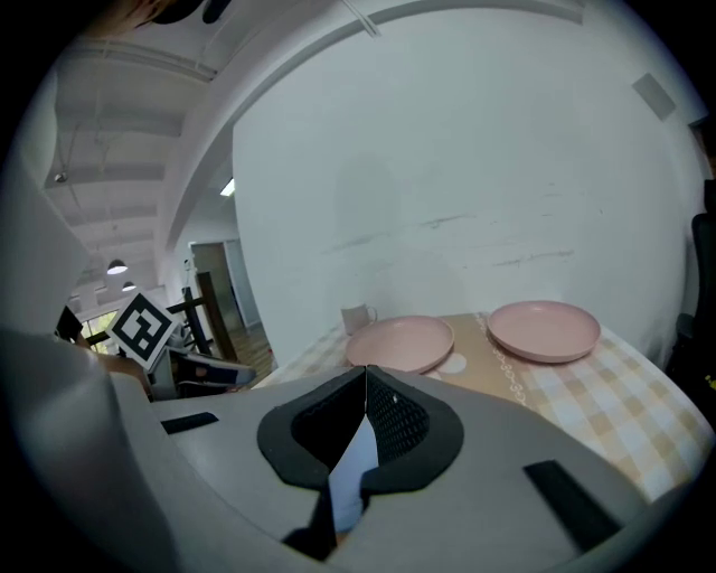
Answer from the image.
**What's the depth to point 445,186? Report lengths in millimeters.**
424 millimeters.

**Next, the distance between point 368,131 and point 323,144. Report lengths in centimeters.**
18.5 centimeters.

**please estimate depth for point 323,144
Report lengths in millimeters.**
533 millimeters.

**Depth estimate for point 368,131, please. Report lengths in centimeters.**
46.3 centimeters.

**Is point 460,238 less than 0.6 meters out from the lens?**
Yep.

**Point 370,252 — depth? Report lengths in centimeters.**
55.8 centimeters.

